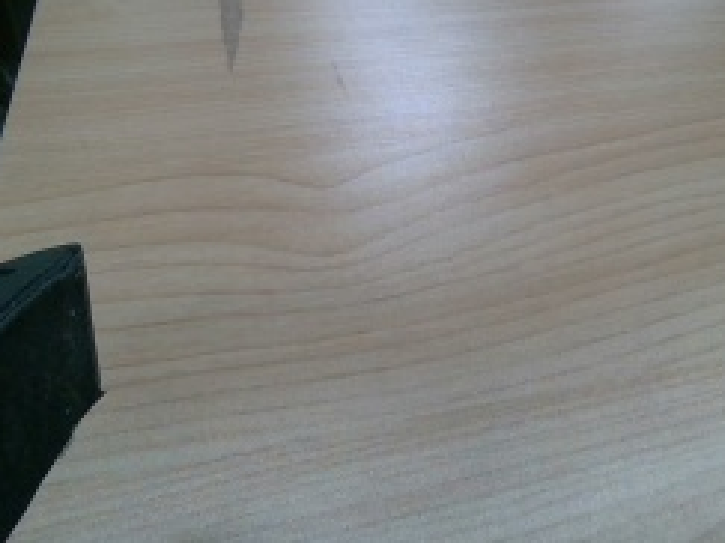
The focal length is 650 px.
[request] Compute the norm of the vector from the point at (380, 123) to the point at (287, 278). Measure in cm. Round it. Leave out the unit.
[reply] 7
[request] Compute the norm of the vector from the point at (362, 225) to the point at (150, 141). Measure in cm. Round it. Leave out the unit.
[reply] 8
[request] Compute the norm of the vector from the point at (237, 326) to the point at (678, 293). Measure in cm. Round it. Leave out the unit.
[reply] 11
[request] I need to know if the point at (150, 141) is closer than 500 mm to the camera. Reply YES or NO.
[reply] YES.
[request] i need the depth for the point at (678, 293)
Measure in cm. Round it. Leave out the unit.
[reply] 17
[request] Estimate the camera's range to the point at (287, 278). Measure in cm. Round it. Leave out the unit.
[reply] 17
